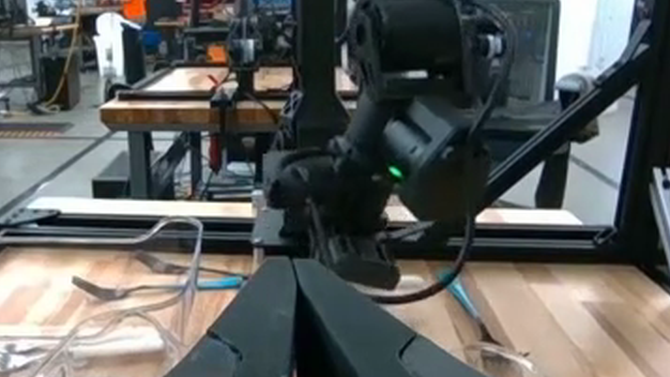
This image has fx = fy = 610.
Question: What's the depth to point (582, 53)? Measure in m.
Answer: Estimated at 4.608 meters.

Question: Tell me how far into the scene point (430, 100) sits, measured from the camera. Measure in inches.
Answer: Point (430, 100) sits about 17.8 inches away.

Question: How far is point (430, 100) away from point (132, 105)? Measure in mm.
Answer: 1463 millimeters or so.

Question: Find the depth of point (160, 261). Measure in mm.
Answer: Around 677 millimeters.

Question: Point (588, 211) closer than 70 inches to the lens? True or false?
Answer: False.

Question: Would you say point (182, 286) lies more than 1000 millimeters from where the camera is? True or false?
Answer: False.

